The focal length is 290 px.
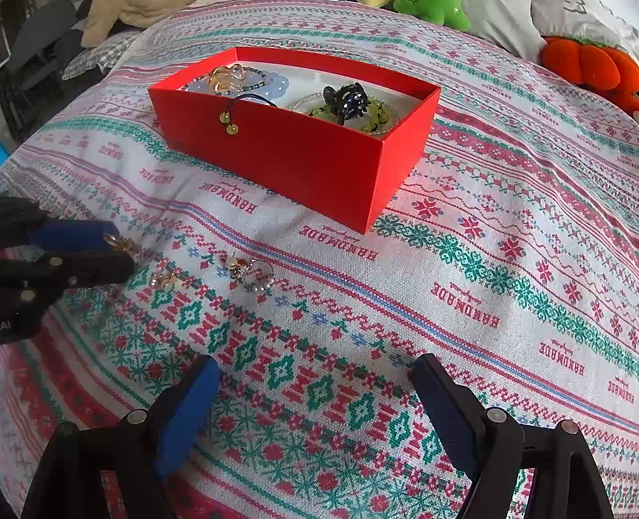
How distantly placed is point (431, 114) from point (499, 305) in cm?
11.9

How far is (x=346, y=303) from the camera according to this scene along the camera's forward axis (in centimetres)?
12.6

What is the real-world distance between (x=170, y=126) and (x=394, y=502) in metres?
0.25

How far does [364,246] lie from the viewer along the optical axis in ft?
0.46

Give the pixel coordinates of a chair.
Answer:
[38, 44]

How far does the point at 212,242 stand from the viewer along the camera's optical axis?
0.14 meters

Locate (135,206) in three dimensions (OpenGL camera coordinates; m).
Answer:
(-0.124, 0.039, -0.162)

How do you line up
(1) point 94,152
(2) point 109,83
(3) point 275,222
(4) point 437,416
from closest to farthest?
1. (4) point 437,416
2. (3) point 275,222
3. (1) point 94,152
4. (2) point 109,83

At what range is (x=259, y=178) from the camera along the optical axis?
161 millimetres

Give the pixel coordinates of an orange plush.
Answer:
(593, 67)

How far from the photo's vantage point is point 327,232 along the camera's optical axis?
147 mm

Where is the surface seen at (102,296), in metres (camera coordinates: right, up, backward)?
(-0.119, -0.018, -0.122)

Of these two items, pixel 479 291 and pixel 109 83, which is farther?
pixel 109 83

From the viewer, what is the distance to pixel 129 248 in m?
0.14

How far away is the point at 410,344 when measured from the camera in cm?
11.7

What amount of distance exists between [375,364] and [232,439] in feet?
0.21

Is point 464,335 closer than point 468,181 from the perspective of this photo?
Yes

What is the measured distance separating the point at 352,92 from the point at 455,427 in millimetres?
158

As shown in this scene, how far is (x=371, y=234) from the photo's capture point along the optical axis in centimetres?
14.6

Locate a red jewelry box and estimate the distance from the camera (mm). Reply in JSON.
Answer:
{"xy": [315, 160], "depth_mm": 126}
